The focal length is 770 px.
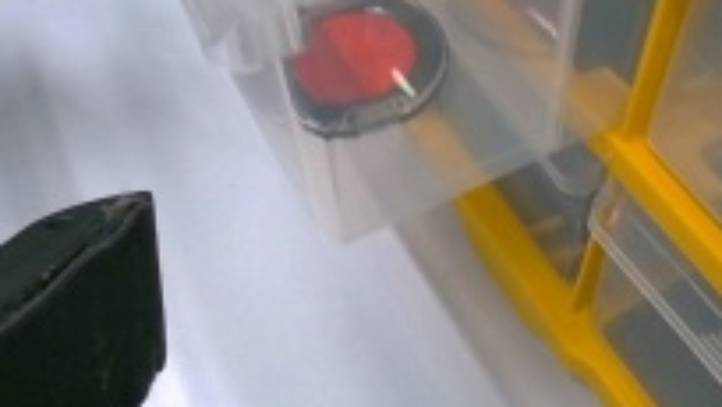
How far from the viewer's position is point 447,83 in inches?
6.86

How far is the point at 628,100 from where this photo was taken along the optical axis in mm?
208

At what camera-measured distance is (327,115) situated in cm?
16.6

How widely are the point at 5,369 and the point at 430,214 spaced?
0.962 ft

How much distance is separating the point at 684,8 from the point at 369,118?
83 mm

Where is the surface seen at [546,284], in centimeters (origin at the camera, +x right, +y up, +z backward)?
(7.4, -3.2, -30.0)

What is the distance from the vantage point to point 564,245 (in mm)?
288

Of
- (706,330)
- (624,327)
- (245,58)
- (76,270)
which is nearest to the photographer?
(76,270)

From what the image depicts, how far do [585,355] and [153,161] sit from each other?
22.3 centimetres

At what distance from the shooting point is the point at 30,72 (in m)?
0.427

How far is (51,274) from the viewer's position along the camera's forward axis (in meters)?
0.074

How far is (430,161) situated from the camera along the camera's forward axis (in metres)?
0.192

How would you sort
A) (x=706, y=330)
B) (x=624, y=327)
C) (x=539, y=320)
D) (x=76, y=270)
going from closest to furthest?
(x=76, y=270), (x=706, y=330), (x=624, y=327), (x=539, y=320)

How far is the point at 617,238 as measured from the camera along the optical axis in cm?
22.3

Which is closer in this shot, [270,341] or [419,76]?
[419,76]

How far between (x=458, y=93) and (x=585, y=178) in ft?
0.242

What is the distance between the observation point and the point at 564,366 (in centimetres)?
29.4

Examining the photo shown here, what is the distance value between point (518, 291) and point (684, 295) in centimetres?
10.5

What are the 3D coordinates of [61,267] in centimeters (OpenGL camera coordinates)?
(-2.7, -0.6, -7.6)

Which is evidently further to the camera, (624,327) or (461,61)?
(624,327)

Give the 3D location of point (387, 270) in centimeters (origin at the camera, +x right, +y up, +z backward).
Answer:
(1.3, -2.9, -33.7)

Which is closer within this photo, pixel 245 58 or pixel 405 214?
pixel 245 58

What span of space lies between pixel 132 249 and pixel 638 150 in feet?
0.548
